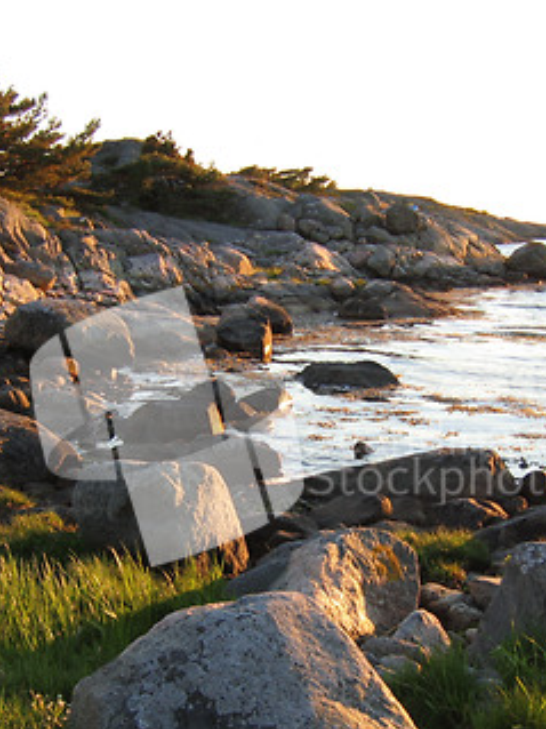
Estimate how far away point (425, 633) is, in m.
6.316
